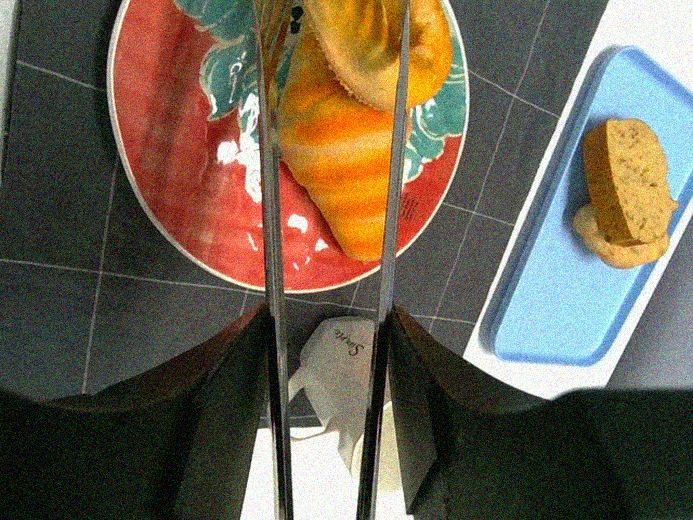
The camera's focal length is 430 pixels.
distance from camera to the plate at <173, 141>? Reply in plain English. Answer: Somewhere near 223 mm.
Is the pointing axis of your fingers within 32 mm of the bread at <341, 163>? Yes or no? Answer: yes
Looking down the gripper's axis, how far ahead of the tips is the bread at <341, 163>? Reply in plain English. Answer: The bread at <341, 163> is 111 mm ahead.
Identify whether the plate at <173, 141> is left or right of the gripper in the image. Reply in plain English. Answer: Should be left.
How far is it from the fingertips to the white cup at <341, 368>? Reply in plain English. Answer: I'd put it at 128 mm.
